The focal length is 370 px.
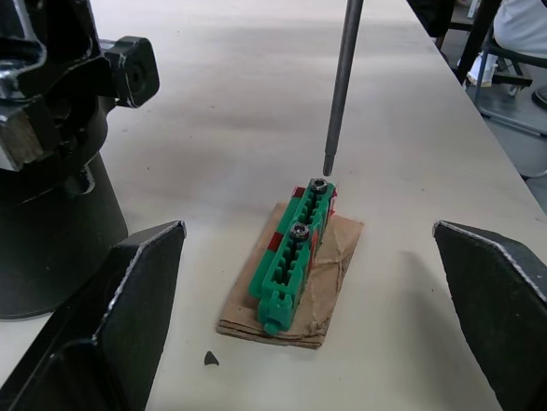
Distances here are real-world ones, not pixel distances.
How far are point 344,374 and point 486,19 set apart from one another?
40.04 inches

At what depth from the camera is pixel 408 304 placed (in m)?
0.102

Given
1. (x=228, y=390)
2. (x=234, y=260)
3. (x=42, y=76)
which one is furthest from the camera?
(x=234, y=260)

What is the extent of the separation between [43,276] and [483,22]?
1.046 metres

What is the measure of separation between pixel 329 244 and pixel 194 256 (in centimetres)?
4.2

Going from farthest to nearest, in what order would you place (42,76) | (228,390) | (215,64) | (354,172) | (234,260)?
(215,64) > (354,172) > (234,260) > (228,390) > (42,76)

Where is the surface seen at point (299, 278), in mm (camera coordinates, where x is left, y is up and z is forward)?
(-6, -18, 90)

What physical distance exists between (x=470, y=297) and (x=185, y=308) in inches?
2.82

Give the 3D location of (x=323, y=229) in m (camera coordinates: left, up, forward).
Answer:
(-0.015, -0.007, 0.111)

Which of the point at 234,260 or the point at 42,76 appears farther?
the point at 234,260

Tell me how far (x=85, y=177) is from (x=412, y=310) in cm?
8.9

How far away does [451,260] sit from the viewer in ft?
0.296

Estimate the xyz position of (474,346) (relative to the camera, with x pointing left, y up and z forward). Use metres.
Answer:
(-0.044, -0.030, 0.079)

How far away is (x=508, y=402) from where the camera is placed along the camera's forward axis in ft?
0.220

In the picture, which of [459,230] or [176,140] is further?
[176,140]

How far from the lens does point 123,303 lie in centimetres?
6.5

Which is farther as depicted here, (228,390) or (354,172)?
(354,172)

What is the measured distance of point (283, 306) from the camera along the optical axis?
0.285 feet

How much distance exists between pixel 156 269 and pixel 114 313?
0.070 feet

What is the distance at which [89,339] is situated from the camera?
0.188 ft

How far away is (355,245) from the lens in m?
0.115

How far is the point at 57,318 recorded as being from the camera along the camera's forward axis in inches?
2.40

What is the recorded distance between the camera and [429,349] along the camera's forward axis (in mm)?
91
